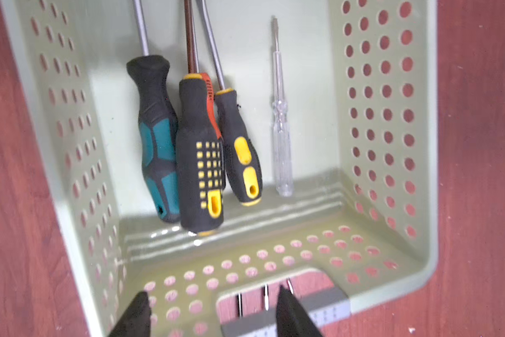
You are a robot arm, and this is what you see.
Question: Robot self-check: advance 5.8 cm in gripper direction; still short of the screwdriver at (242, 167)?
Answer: yes

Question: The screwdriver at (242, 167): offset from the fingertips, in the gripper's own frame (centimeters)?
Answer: right: 1.9, down: 2.6, forward: 11.6

